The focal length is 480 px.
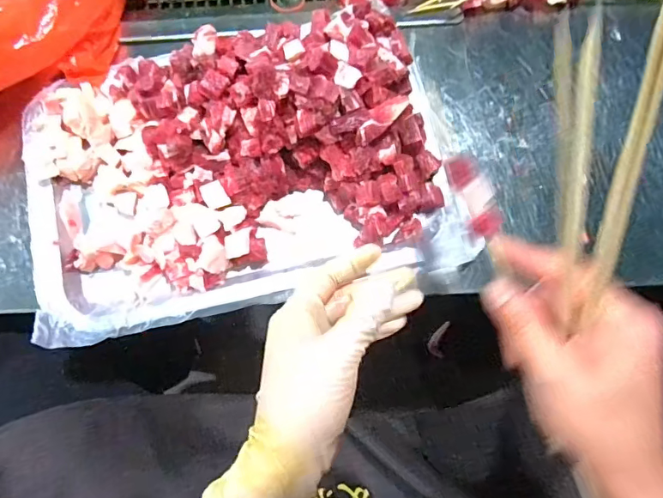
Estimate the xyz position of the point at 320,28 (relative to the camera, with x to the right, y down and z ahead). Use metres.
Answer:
(-0.011, -0.175, 0.383)

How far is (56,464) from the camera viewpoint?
0.356 m

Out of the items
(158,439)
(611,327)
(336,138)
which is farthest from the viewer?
(158,439)

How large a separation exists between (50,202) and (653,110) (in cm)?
48.1

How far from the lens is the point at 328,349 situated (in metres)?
0.261

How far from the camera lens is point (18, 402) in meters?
0.368

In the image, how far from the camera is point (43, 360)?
38.7 cm

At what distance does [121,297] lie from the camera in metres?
0.344

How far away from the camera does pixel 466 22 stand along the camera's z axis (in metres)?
0.422

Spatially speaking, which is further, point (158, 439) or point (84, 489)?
point (158, 439)

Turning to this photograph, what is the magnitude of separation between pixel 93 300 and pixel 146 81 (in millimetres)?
167

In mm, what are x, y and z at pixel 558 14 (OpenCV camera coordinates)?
(186, -196, 424)

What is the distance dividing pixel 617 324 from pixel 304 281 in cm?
16.3

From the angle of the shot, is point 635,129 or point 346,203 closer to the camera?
point 346,203

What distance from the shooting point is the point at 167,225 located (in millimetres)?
339

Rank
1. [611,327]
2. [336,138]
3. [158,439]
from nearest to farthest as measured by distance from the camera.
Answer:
1. [611,327]
2. [336,138]
3. [158,439]

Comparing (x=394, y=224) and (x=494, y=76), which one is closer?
(x=394, y=224)

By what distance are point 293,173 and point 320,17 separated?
13.2 cm

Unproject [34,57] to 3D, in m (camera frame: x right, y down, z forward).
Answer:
(-0.221, -0.142, 0.333)

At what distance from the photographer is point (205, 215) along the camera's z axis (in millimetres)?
343

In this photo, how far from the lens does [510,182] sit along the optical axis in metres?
0.394

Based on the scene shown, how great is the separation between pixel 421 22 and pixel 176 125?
0.230m
